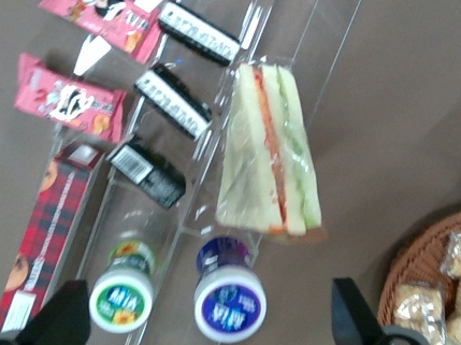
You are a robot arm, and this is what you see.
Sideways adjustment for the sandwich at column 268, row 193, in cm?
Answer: 2.8 right
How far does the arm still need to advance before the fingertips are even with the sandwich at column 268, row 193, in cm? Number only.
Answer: 13.1
